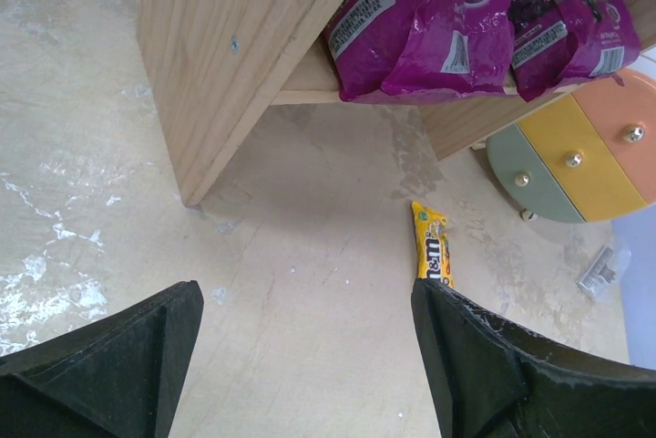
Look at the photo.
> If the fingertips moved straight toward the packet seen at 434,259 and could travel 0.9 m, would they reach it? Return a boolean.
True
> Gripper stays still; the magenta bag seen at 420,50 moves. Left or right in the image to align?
Left
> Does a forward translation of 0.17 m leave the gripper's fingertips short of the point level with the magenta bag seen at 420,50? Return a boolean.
False
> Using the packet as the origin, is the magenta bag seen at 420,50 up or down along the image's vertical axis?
Up
